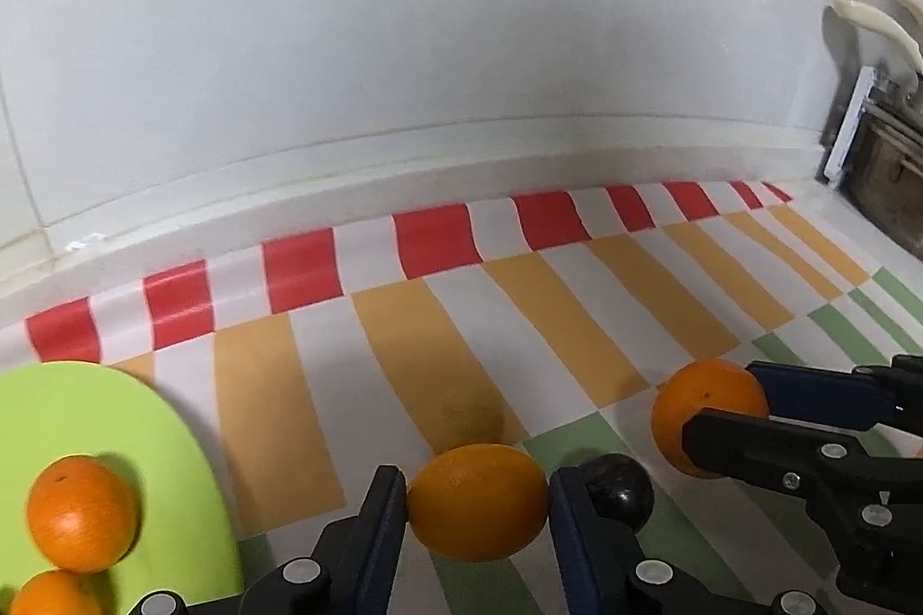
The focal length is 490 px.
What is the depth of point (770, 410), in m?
0.152
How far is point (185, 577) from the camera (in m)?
0.116
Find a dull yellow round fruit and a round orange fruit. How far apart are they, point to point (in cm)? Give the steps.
Dull yellow round fruit: at (473, 421), depth: about 18.7 cm
Round orange fruit: at (479, 502), depth: about 11.5 cm
Gap across the image: about 1.1 cm
Depth gap = 18.7 - 11.5 = 7.2 cm
Total distance = sqrt(gap across the image^2 + depth gap^2) = sqrt(1.1^2 + 7.2^2) = 7.3 cm
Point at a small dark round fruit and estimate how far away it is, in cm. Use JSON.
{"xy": [619, 489], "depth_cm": 14.5}
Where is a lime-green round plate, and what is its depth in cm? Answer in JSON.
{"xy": [83, 405], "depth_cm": 14.9}
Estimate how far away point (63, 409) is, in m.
0.147
